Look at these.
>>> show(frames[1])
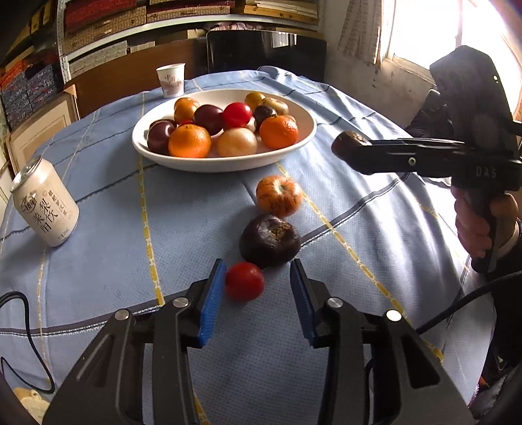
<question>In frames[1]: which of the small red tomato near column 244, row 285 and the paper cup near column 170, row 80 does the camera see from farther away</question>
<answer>The paper cup</answer>
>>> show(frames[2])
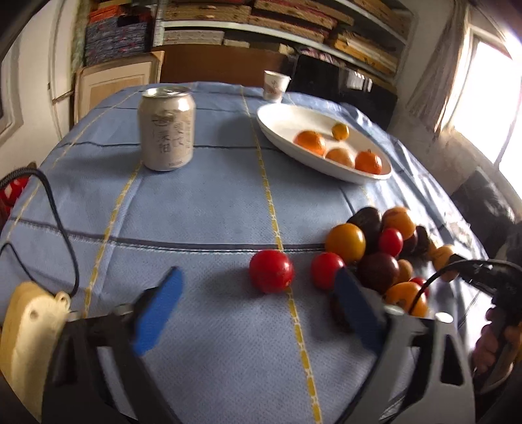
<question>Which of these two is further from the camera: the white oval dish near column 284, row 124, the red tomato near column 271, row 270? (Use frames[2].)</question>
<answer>The white oval dish</answer>
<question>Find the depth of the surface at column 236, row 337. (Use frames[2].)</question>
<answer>11.3 centimeters</answer>
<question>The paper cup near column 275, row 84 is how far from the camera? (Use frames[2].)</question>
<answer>45.9 centimeters</answer>
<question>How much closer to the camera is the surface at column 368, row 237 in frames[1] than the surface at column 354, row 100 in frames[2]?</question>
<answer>103.4 centimeters</answer>
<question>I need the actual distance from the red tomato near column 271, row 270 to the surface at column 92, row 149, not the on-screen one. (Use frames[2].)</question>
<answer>29.9 centimeters</answer>
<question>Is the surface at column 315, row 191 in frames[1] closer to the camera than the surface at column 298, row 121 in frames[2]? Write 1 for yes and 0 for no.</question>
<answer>1</answer>
